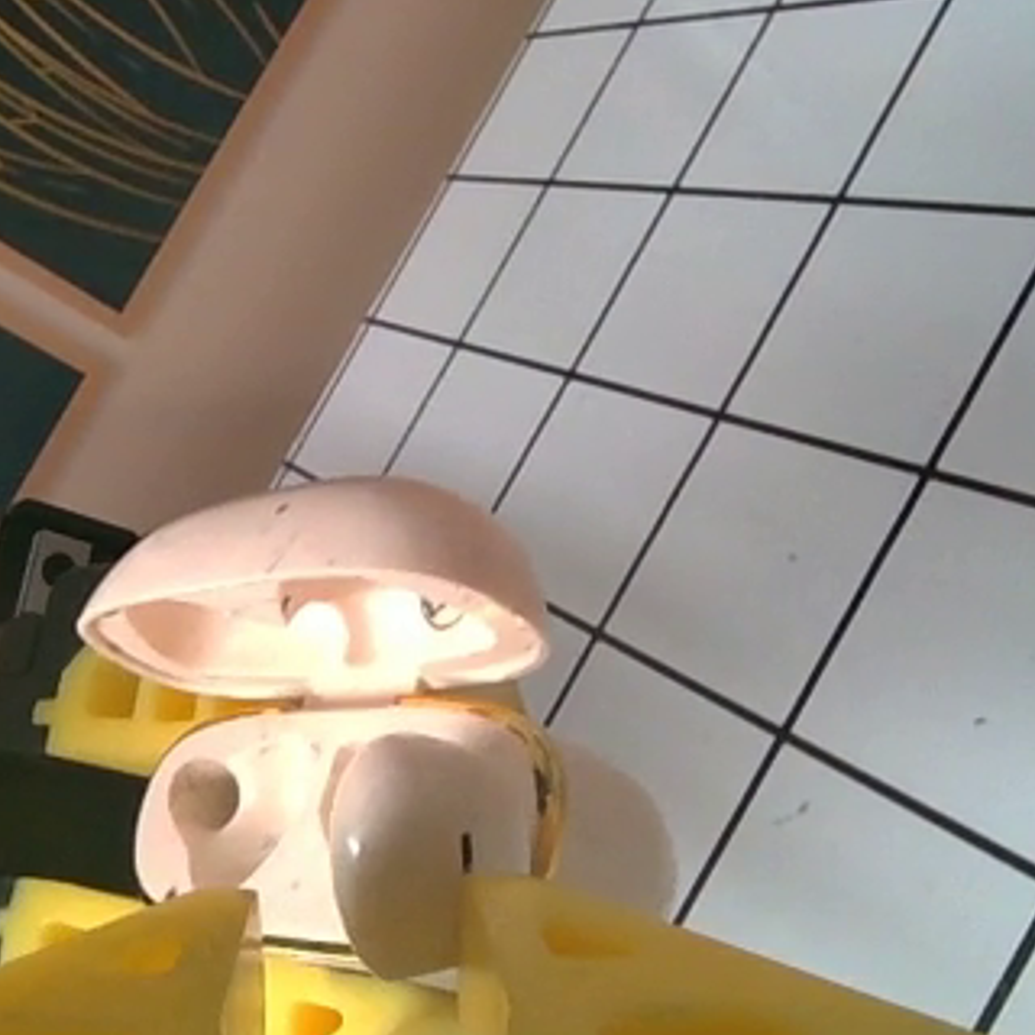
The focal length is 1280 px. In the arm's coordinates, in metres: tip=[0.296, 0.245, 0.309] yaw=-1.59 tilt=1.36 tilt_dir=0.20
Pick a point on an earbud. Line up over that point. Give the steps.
Earbud: pixel (428, 810)
Going straight down, the gripper lands: right of the picture
Gap right in the picture ≈ 0.003 m
Gap up in the picture ≈ 0.013 m
Picture right, in the arm's axes = (cos(yaw), sin(yaw)) = (cos(-1.59), sin(-1.59)) = (-0.019, -1.000)
Picture up, in the arm's axes = (-sin(yaw), cos(yaw)) = (1.000, -0.019)
Move = gap right × picture right + gap up × picture up = 0.003 × (-0.019, -1.000) + 0.013 × (1.000, -0.019) = (0.013, -0.003) m
New position = tip + move = (0.296, 0.245) + (0.013, -0.003) = (0.309, 0.242) m
Length of the move = √(0.013² + (-0.003)²) = 0.013 m
Lined up to begin with (within 0.02 m)? 0.013 < 0.02, so yes
